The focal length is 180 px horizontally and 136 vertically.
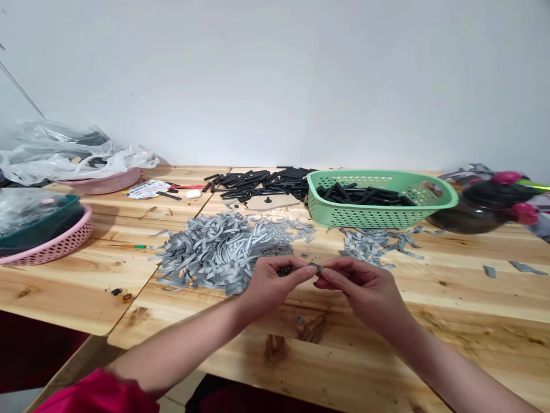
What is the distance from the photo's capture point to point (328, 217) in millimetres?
451

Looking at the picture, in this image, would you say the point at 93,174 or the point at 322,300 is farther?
the point at 93,174

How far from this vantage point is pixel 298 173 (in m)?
0.726

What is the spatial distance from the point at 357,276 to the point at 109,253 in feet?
1.676

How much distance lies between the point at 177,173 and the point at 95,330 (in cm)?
68.8

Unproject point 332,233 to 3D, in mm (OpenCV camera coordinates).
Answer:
(135, 86, 469)

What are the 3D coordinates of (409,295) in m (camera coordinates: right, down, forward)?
(0.225, 0.201, 0.357)

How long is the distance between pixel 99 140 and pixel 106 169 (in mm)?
383

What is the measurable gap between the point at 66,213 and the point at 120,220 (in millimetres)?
137

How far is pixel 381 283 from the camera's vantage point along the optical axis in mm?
248

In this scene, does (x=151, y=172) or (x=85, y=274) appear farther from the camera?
(x=151, y=172)

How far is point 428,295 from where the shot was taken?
0.362 metres

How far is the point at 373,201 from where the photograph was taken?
1.637ft

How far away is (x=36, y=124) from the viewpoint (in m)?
0.508

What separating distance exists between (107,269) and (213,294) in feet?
0.827

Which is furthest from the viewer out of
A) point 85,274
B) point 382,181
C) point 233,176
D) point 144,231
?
point 233,176

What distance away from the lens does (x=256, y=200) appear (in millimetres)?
558

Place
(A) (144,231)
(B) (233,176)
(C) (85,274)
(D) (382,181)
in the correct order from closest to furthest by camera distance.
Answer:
(C) (85,274) < (A) (144,231) < (D) (382,181) < (B) (233,176)

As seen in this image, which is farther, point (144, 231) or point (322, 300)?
point (144, 231)

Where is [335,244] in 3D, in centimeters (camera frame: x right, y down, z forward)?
(13.3, 11.3, 44.2)

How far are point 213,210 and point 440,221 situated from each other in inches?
22.90

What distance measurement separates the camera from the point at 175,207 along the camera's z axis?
0.522 meters

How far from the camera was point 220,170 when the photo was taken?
766 millimetres
